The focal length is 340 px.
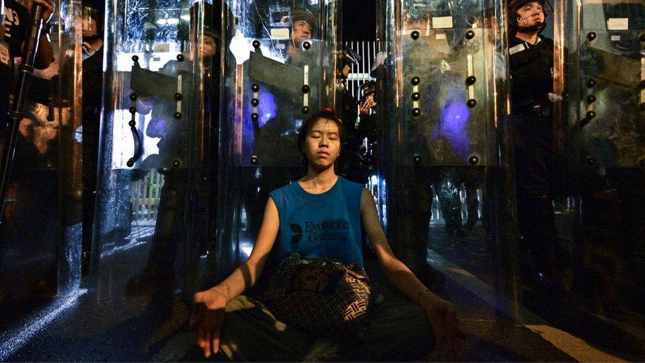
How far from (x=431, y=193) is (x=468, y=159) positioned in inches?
15.2

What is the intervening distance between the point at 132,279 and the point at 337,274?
2.22m

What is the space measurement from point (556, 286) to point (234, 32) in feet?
11.5

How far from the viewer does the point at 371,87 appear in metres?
4.26

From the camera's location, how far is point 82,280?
10.7ft

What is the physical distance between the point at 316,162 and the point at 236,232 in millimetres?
1258

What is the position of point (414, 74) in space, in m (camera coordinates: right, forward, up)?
(0.74, 2.77, 0.86)

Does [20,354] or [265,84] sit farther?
[265,84]

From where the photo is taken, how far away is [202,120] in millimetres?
2916

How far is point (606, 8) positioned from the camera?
2.74 meters

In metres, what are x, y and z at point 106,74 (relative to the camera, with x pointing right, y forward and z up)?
(-1.84, 2.92, 0.91)

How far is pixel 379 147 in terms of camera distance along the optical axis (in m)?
3.23

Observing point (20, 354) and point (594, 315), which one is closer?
point (20, 354)

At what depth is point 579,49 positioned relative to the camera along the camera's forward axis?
2.74 m

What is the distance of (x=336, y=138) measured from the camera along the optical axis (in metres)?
1.94

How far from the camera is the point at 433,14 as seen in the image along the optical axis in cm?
279

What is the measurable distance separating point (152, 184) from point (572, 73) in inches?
141

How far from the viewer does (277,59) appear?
2.84m

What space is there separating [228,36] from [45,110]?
5.51 ft

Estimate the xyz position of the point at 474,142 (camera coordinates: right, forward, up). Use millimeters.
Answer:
(1188, 2676, 304)

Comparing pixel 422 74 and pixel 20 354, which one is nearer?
pixel 20 354
